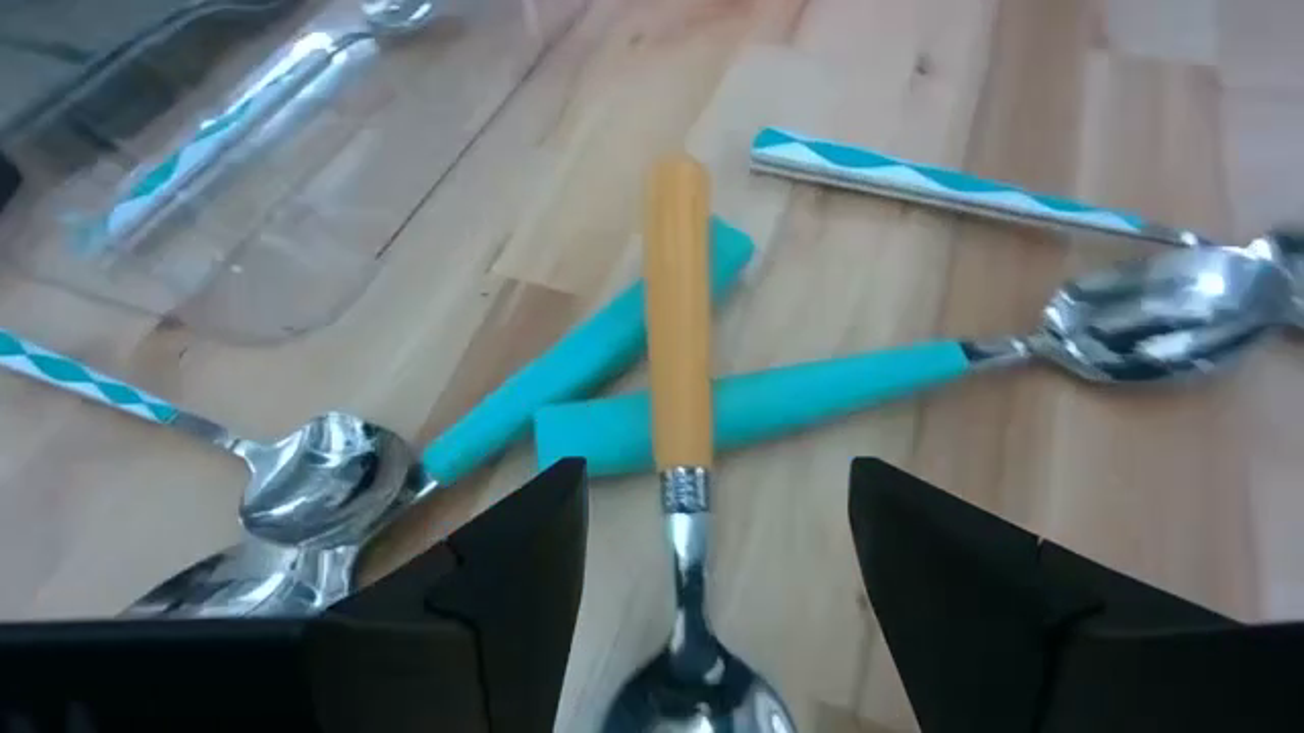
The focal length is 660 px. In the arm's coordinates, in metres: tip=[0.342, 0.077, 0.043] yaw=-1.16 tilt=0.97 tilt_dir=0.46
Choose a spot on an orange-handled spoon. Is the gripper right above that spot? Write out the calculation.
Orange-handled spoon: at (679, 334)
Spot straight below the gripper: (719, 585)
Gap right in the picture ≈ -0.008 m
Gap up in the picture ≈ 0.055 m
Picture right, in the arm's axes = (cos(yaw), sin(yaw)) = (cos(-1.16), sin(-1.16)) = (0.399, -0.917)
Picture up, in the arm's axes = (-sin(yaw), cos(yaw)) = (0.917, 0.399)
Move = gap right * picture right + gap up * picture up = -0.008 * (0.399, -0.917) + 0.055 * (0.917, 0.399) = (0.047, 0.029) m
Goal = tip + move = (0.342, 0.077) + (0.047, 0.029) = (0.389, 0.106) m
Distance to move = sqrt(0.047^2 + 0.029^2) = 0.055 m
Lined up (within 0.02 m)? 0.055 >= 0.02, so no
